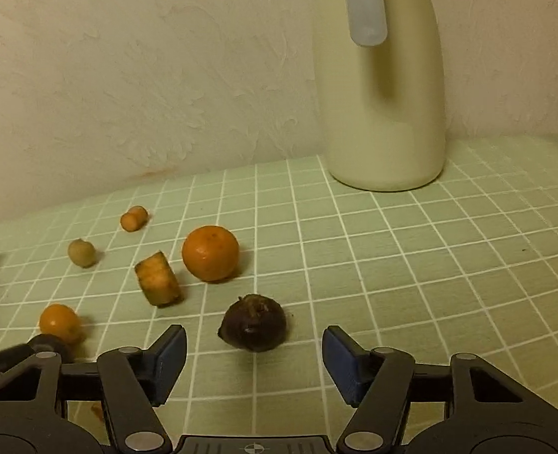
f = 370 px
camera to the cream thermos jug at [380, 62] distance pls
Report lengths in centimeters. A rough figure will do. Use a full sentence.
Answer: From the lens, the cream thermos jug at [380, 62] is about 28cm away.
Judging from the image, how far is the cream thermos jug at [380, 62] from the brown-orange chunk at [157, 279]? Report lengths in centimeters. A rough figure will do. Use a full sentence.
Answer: The real-world distance between the cream thermos jug at [380, 62] and the brown-orange chunk at [157, 279] is approximately 24cm.
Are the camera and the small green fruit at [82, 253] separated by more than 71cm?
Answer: No.
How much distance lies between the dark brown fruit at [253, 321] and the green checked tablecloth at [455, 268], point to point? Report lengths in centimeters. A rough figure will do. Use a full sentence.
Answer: The distance separating the dark brown fruit at [253, 321] and the green checked tablecloth at [455, 268] is roughly 15cm.
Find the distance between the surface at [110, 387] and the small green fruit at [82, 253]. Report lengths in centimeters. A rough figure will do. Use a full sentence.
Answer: The actual distance between the surface at [110, 387] and the small green fruit at [82, 253] is close to 28cm.
